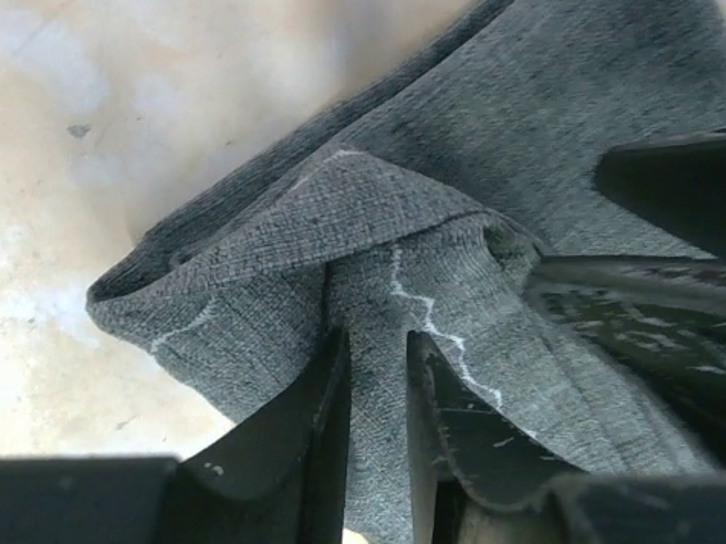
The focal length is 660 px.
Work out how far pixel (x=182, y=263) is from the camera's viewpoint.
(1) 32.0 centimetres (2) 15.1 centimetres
2
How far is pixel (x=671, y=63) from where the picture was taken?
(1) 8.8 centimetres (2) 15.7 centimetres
2
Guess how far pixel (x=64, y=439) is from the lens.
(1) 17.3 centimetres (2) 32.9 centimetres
1
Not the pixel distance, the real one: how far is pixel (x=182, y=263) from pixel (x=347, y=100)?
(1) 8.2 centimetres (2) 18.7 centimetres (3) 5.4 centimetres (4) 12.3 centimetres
3
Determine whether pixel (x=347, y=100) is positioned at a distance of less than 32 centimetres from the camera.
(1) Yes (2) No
1
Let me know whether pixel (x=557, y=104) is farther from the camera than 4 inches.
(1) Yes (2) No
1
